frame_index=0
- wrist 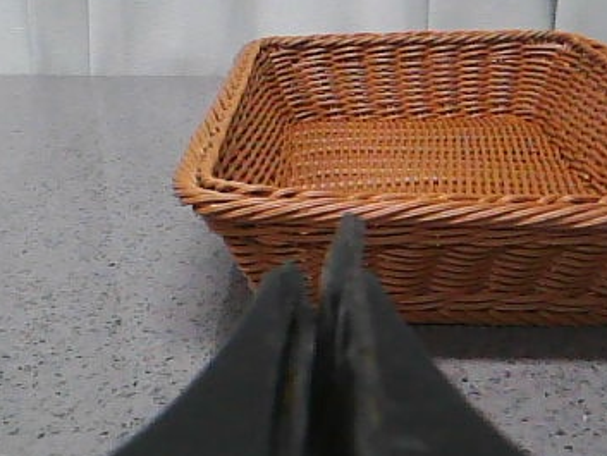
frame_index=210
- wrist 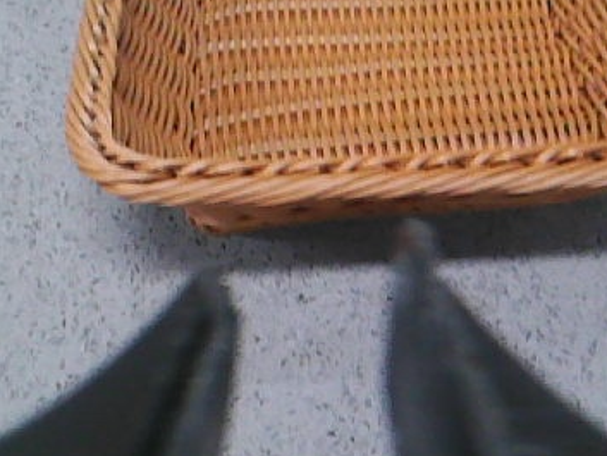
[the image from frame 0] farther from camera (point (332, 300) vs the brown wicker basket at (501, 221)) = The brown wicker basket at (501, 221)
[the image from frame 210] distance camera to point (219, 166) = 26.7cm
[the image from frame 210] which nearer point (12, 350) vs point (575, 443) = Point (575, 443)
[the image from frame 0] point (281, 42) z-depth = 59.6cm
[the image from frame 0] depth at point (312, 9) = 76.2cm
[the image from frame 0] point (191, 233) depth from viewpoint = 44.5cm
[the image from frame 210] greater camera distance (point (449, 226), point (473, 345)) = Point (449, 226)
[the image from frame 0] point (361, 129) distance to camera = 57.8cm
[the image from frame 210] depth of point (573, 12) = 37.3cm
